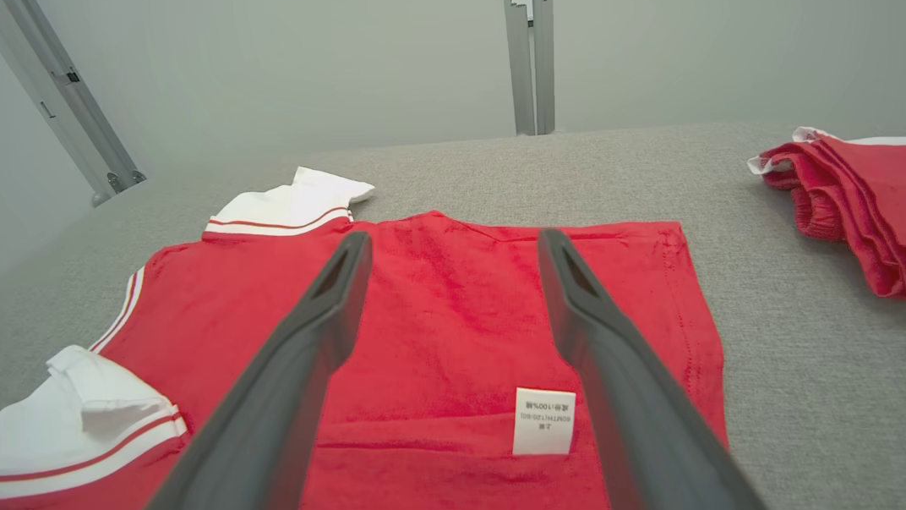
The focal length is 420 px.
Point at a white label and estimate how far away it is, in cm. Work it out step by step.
Pixel: (543, 420)
Edge pixels: (515, 421), (573, 425)
Size in the image = √((573 - 515)² + (425 - 421)²) = 58 px
Real size ≈ 2.6 cm
Distance = focal length · real size / size in the image = 420 · 2.6 / 58 = 18.8 cm
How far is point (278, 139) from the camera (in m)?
0.92
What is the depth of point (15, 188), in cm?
77.4
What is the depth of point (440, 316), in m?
0.26
